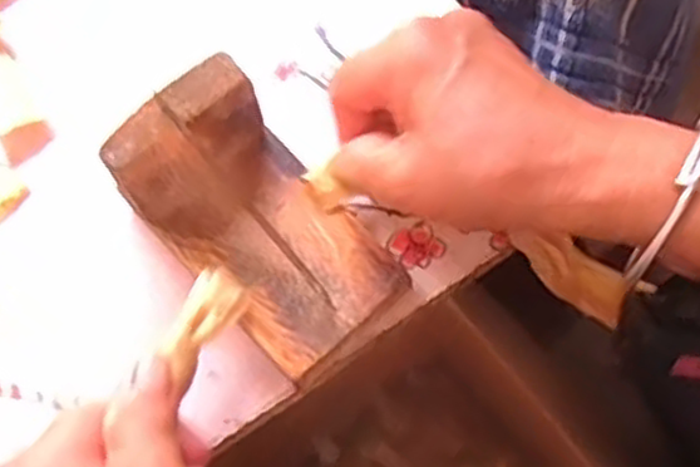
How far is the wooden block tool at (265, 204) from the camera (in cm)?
33.6
